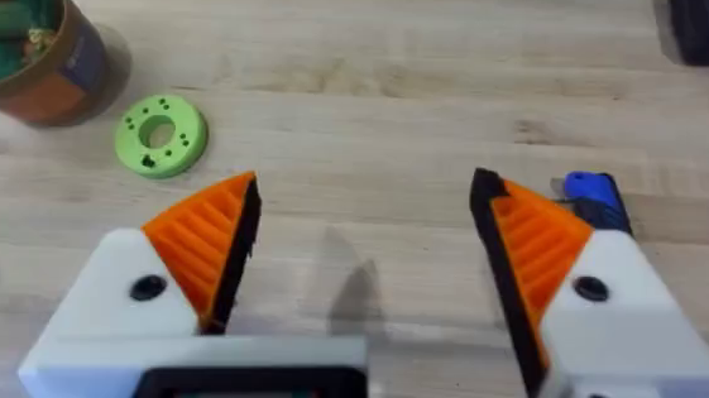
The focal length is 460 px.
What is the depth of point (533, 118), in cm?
47.4
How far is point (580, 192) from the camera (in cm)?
41.4
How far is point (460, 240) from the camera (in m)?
0.433
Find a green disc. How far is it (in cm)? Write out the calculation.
Position in the image: (157, 159)
Edge pixels: (115, 136), (206, 136)
Apparent size = 206 - 115 = 91 px
Real size ≈ 9.2 cm
Depth = focal length × real size / apparent size = 460 × 9.2 / 91 = 46.5 cm
